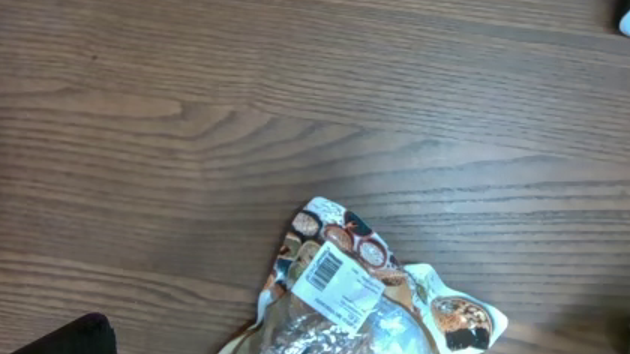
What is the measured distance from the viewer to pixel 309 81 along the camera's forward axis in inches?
14.06

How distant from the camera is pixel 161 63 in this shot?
369 millimetres

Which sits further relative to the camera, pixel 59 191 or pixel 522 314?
pixel 59 191

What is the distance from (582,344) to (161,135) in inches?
13.20

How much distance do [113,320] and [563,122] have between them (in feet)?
1.152

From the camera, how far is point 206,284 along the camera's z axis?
0.353m

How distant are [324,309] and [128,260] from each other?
5.87 inches

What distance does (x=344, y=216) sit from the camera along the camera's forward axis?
333 millimetres

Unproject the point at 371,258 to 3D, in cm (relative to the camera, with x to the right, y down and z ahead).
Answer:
(3.7, 5.3, 31.8)

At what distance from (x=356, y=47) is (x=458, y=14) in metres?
0.080

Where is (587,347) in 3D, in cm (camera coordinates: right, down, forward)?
(19.2, 12.0, 32.4)

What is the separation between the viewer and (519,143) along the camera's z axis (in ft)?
1.113

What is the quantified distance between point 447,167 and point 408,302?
101mm

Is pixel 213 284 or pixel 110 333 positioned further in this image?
pixel 213 284

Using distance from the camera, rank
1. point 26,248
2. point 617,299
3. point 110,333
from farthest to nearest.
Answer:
point 26,248
point 617,299
point 110,333

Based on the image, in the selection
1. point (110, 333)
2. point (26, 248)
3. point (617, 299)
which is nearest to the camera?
point (110, 333)

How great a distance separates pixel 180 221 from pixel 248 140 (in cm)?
7.5

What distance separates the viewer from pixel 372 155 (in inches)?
13.74

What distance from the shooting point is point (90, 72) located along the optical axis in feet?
1.224

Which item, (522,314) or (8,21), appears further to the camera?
(8,21)

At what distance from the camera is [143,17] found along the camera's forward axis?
373 mm

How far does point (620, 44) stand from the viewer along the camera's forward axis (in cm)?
33.7

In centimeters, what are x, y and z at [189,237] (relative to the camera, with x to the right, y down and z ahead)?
(-8.8, 4.3, 35.7)
